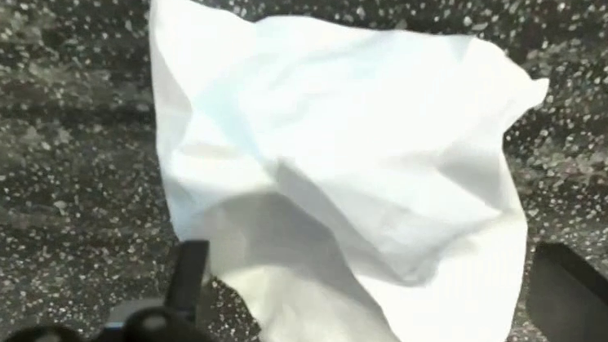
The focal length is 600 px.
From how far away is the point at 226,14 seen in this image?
173 millimetres

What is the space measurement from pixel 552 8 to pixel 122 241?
16.9 centimetres

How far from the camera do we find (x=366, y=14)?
0.176 m

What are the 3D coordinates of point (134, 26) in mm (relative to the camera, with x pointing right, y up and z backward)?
(-51, 43, -175)

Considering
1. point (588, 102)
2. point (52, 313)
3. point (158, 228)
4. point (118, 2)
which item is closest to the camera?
point (118, 2)

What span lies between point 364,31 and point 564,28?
5.8 centimetres

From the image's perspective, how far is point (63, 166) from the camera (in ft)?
0.679

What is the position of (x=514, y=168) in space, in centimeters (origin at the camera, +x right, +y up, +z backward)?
(7.2, 0.1, -21.3)

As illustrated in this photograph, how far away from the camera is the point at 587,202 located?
0.224m

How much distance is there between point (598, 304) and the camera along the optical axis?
0.126 meters

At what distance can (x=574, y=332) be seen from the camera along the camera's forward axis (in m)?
0.137

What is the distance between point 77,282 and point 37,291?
2.0 centimetres

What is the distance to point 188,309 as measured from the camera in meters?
0.116

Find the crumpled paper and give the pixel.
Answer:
(354, 152)

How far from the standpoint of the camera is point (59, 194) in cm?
21.5

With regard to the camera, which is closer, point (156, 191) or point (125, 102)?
point (125, 102)

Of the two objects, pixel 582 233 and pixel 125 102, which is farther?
pixel 582 233

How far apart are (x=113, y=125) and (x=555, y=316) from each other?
0.142 meters
